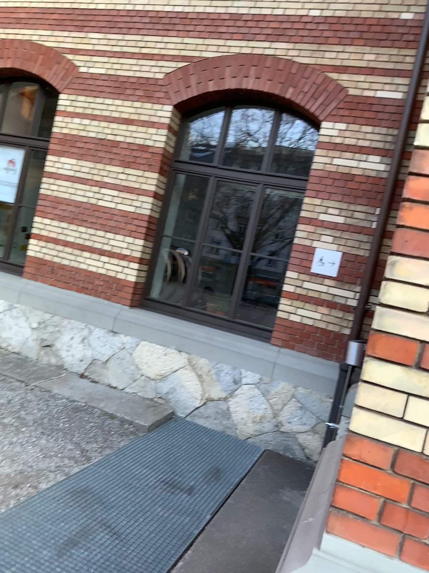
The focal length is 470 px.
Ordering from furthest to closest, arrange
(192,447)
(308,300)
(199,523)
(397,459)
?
(308,300)
(192,447)
(199,523)
(397,459)

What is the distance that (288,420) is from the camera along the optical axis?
15.6 feet

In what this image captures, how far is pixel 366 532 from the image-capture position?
4.11 ft

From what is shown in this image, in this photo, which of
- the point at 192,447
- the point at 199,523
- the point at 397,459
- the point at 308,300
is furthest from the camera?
the point at 308,300

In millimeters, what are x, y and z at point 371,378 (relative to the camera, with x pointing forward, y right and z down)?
(1234, 408, 254)

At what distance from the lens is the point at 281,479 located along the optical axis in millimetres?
3908

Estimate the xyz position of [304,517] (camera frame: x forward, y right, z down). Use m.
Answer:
(1.51, 0.29, 0.75)

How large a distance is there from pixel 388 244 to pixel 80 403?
3319 millimetres

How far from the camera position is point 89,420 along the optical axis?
4297 millimetres

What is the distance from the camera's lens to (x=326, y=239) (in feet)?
15.6

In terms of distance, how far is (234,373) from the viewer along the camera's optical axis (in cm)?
489

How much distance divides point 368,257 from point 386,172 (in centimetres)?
83

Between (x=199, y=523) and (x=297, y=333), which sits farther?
(x=297, y=333)

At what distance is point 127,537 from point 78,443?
1265mm

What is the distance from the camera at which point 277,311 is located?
16.0 ft

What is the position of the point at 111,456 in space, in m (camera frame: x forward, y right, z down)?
(3.75, -0.81, 1.39)

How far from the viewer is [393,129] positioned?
4.59m

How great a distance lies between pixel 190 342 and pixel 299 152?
2274mm

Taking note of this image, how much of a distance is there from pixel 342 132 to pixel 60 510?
13.4 ft

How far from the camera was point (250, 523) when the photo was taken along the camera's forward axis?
3121 millimetres

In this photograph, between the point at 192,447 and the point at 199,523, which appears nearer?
the point at 199,523

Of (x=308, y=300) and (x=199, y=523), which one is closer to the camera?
(x=199, y=523)

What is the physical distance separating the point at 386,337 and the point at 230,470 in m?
3.06
